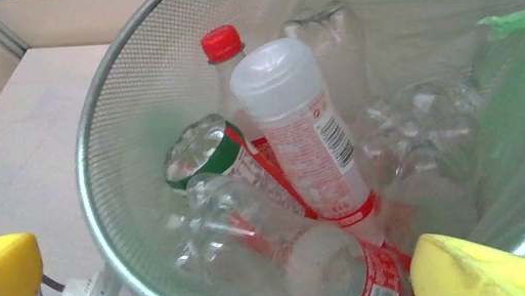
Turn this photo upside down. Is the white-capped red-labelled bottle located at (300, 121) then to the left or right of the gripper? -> left
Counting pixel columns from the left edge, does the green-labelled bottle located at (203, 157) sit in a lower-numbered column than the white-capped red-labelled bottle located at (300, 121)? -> yes
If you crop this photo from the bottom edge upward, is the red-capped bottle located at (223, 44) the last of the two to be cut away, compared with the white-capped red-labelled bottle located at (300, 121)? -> yes
